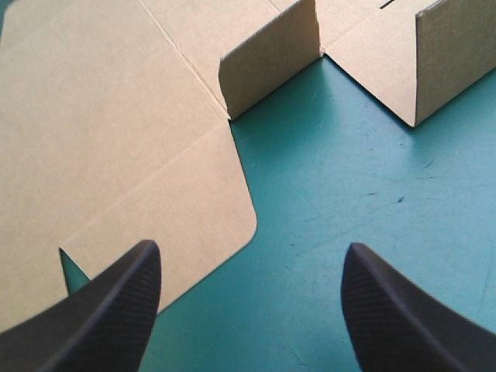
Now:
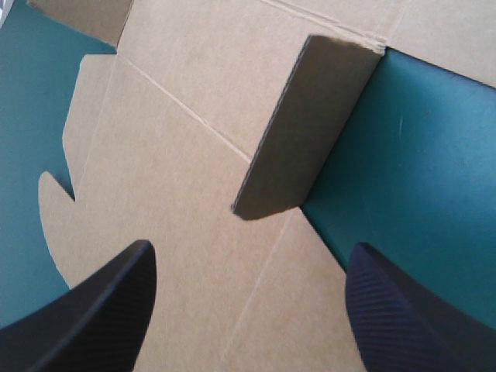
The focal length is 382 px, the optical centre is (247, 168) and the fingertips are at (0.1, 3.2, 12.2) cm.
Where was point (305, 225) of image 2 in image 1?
[227, 136]
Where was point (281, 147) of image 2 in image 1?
[261, 48]
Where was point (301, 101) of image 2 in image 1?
[286, 27]
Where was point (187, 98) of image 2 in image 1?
[169, 27]
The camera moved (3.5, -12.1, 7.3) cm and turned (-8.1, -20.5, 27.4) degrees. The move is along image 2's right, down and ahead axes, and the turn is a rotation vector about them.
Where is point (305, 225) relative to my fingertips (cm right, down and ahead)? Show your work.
Same point in image 1: (227, 136)
Lens distortion: small
With the camera's turn undone = (227, 136) rotated by (8.1, 20.5, -27.4) degrees = (336, 60)
Disparity in y = 60 - 225 = -165 px
Pixels from centre = 60 - 168 = -108 px
Depth = (focal length · move down - pixels from centre · move ahead) / disparity = (382 · (-12.1) - (-108) · 7.3) / (-165) = (-4622.2 - (-788.4)) / (-165) = -3833.8 / (-165) = 23.2 cm
Right of the camera = (x - centre x) · depth / focal length = (305 - 247) · 23.2 / 382 = 3.5 cm
Down from the camera = (y - centre y) · depth / focal length = (225 - 168) · 23.2 / 382 = 3.5 cm
Offset = (right, down, depth) - fingertips = (3.5, 3.5, 23.2) - (0.1, 3.2, 12.2) = (3.4, 0.3, 11.0) cm
Would the fingertips close on that exact spot? no
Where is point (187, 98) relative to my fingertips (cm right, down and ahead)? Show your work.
Same point in image 1: (169, 27)
Lens distortion: small
With the camera's turn undone = (169, 27) rotated by (8.1, 20.5, -27.4) degrees = (231, -8)
Disparity in y = -8 - 98 = -106 px
Pixels from centre = -8 - 168 = -176 px
Depth = (focal length · move down - pixels from centre · move ahead) / disparity = (382 · (-12.1) - (-176) · 7.3) / (-106) = (-4622.2 - (-1284.8)) / (-106) = -3337.4 / (-106) = 31.5 cm
Right of the camera = (x - centre x) · depth / focal length = (187 - 247) · 31.5 / 382 = -4.9 cm
Down from the camera = (y - centre y) · depth / focal length = (98 - 168) · 31.5 / 382 = -5.8 cm
Offset = (right, down, depth) - fingertips = (-4.9, -5.8, 31.5) - (0.1, 3.2, 12.2) = (-5.0, -9.0, 19.3) cm
Would the fingertips close on that exact spot? no
